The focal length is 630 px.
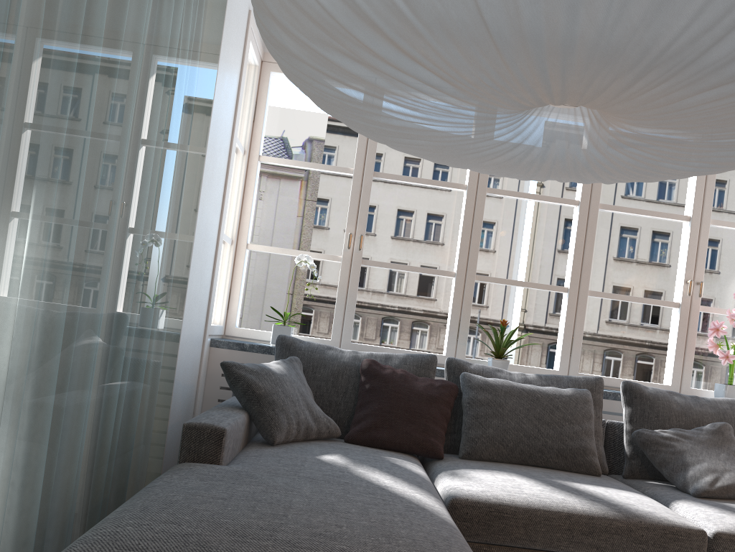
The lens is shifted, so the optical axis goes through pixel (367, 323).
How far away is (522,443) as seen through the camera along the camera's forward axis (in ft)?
9.52

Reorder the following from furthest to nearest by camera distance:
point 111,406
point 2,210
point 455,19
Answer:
point 111,406
point 2,210
point 455,19

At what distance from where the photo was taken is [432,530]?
172 centimetres

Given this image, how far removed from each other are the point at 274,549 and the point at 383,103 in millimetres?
1036

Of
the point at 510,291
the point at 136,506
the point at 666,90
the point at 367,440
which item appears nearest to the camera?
the point at 666,90

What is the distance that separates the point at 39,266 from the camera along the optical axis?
4.83ft

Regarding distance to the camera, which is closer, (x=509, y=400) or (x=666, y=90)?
(x=666, y=90)

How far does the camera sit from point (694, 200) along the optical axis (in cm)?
385

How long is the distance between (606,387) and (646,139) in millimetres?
2653

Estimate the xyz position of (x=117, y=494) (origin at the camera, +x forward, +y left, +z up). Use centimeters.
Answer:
(224, 88, -60)

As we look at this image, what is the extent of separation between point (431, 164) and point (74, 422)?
2332 inches

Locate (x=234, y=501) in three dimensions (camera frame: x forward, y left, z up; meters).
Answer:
(1.72, 0.36, -0.48)

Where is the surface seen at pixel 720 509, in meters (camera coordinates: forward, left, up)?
(2.53, -1.41, -0.74)

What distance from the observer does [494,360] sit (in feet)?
11.7

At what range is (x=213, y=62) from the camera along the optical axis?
2743 millimetres

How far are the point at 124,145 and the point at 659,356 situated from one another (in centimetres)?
5220

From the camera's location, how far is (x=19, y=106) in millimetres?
1306

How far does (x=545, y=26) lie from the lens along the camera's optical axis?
1.04 m

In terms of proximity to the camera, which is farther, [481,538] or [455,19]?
[481,538]

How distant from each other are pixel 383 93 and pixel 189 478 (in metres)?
1.24

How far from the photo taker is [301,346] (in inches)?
125

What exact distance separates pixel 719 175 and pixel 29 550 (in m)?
54.9

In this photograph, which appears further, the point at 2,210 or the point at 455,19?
the point at 2,210
